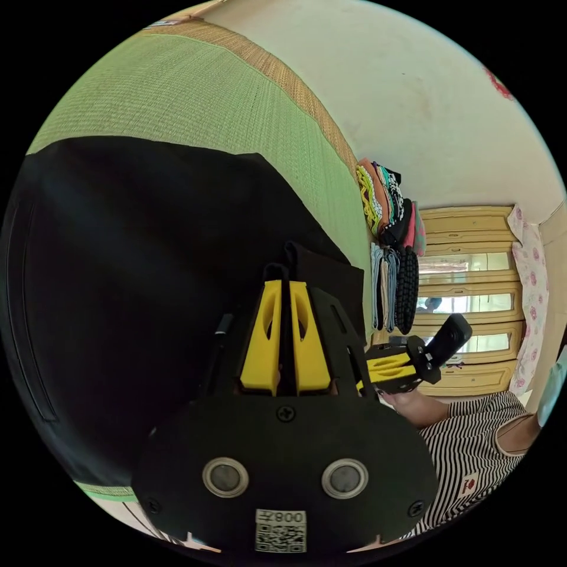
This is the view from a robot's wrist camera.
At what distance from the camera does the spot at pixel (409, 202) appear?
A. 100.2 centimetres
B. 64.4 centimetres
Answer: A.
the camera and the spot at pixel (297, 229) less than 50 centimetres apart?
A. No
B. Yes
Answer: B.
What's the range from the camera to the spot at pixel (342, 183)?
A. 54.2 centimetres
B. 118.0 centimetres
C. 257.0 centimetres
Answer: A.
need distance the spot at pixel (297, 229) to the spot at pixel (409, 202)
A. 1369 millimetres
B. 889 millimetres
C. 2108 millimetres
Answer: A.
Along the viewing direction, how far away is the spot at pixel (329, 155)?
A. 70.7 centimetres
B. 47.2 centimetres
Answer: B.
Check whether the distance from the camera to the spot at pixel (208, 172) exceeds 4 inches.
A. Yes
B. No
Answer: A.
